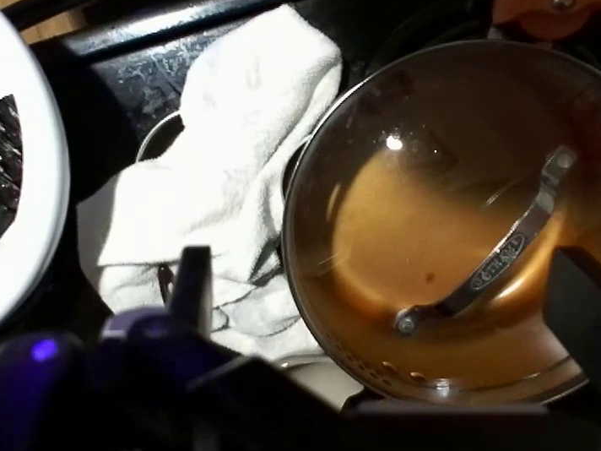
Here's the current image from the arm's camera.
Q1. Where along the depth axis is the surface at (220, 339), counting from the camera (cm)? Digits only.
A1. 52.0

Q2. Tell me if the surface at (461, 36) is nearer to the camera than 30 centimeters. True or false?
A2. False.

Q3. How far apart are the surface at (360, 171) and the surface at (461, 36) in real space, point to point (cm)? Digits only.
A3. 14.3

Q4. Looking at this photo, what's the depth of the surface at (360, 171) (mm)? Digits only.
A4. 459

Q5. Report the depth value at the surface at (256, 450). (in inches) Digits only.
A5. 3.4

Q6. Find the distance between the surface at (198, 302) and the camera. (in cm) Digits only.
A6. 12.8

